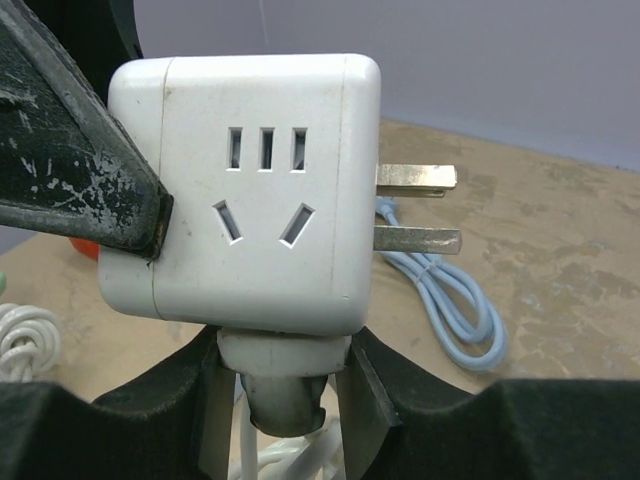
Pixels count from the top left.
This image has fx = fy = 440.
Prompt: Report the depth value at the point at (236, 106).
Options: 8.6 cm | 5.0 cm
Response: 8.6 cm

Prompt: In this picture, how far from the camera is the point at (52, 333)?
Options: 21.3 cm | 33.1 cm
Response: 33.1 cm

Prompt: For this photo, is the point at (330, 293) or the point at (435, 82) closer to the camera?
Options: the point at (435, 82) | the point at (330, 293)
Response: the point at (330, 293)

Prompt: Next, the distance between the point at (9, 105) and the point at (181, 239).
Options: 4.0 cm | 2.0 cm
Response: 4.0 cm

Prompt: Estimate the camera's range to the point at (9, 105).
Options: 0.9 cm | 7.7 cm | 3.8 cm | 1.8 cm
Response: 7.7 cm

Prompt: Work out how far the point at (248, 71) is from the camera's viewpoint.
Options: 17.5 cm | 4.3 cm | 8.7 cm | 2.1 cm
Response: 8.7 cm

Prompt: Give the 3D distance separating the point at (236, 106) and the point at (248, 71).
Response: 0.8 cm

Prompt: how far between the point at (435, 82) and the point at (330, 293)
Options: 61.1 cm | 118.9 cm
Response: 61.1 cm

